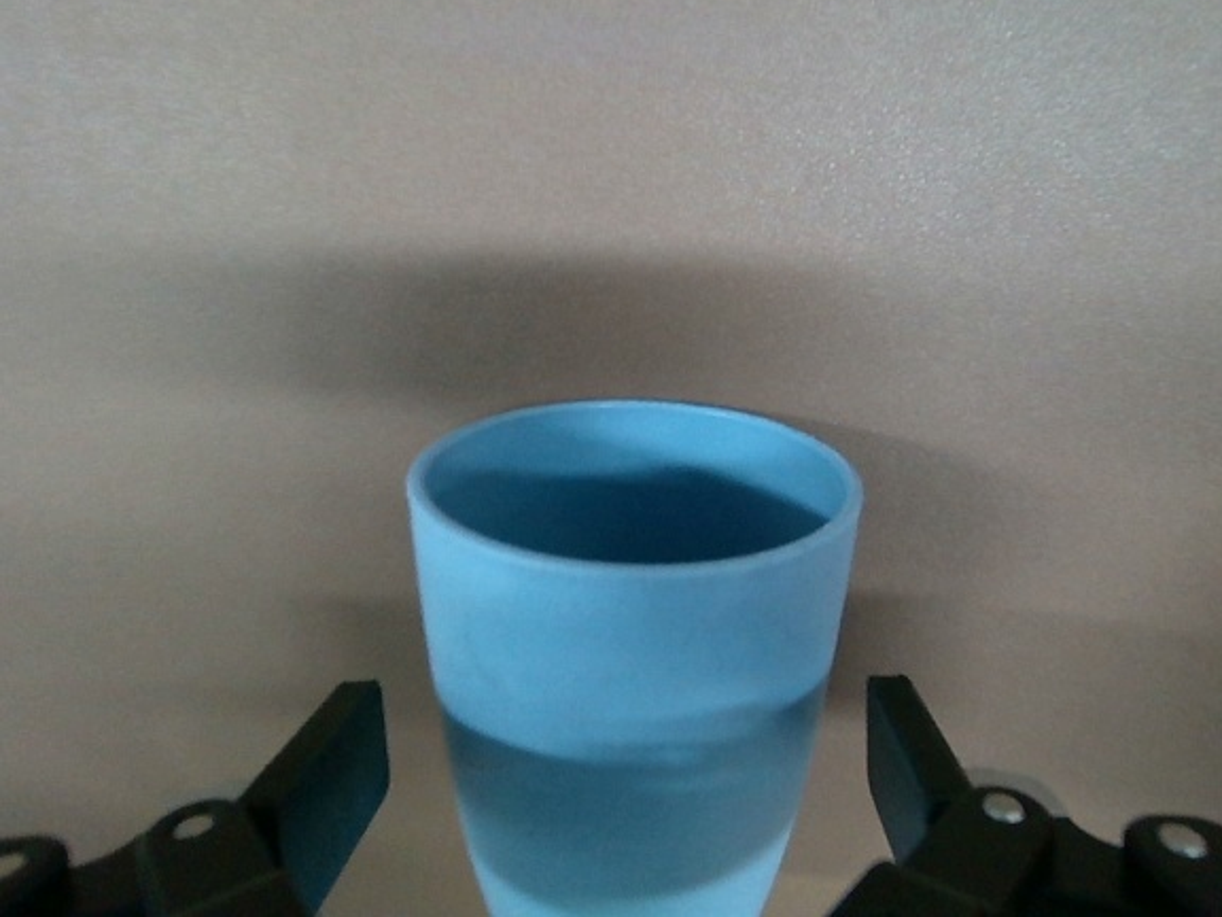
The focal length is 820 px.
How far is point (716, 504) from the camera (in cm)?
16.9
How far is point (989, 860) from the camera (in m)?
0.097
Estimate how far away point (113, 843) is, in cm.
20.6
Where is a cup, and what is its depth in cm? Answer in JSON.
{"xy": [624, 731], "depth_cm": 11.9}
